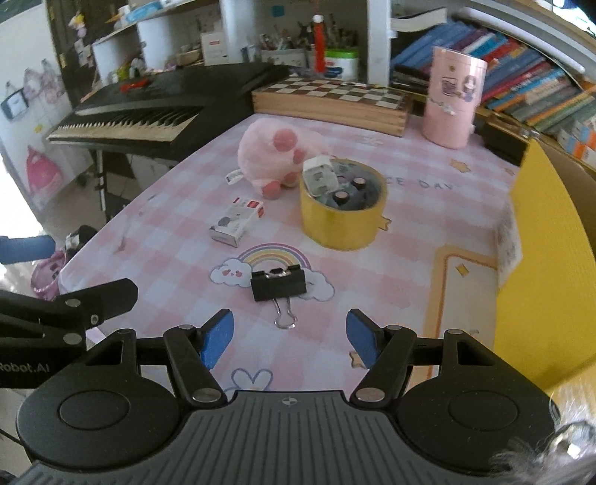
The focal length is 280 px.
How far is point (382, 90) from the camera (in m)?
0.45
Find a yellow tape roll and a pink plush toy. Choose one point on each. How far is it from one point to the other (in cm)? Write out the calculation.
Yellow tape roll: at (342, 219), depth ≈ 22.3 cm
Pink plush toy: at (270, 150), depth ≈ 26.3 cm
Offset in the image plane ≈ 9.5 cm
Depth offset = 26.3 - 22.3 = 4.0 cm
Total distance = sqrt(offset in the image plane^2 + depth offset^2) = sqrt(9.5^2 + 4.0^2) = 10.3 cm
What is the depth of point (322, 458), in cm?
3.7
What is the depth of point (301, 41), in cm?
62.1
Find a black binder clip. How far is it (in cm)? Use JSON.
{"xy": [278, 285], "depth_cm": 21.0}
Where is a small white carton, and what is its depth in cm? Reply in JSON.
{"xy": [236, 219], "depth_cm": 26.1}
